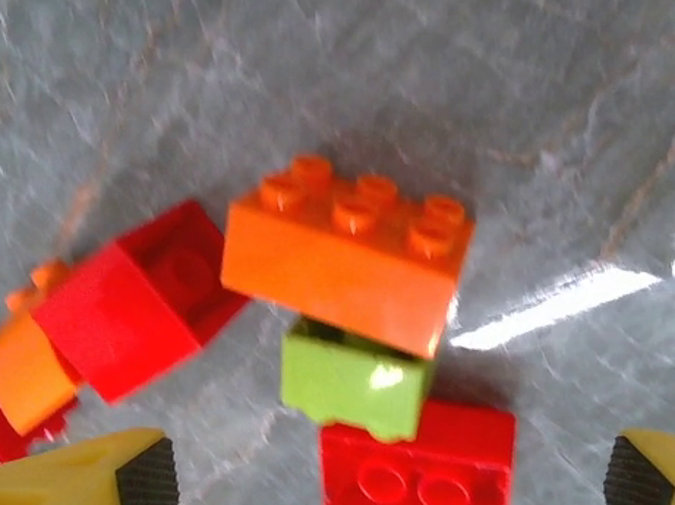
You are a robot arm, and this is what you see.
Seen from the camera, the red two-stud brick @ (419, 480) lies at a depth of 143 mm.
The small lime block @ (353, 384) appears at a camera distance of 123 mm.
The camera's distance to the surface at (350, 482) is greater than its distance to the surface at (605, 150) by 33 mm.
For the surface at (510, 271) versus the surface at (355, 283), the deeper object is the surface at (510, 271).
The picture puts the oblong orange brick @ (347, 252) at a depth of 111 mm.
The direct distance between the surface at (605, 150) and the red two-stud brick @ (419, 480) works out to 91 mm.
